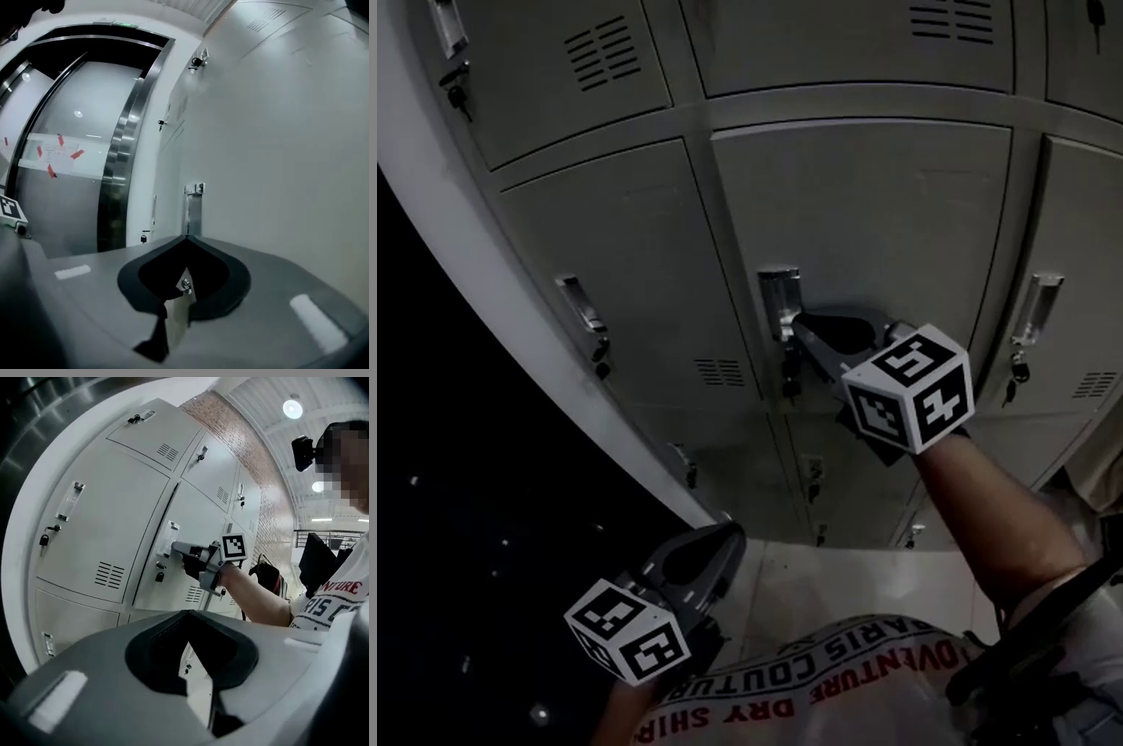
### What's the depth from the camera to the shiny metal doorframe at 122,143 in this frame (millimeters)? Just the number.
447

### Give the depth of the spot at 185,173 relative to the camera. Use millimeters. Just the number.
200

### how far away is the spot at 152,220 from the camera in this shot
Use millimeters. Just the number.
411

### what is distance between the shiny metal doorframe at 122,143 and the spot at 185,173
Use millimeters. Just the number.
410

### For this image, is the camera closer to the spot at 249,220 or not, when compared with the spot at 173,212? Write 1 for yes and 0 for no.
1

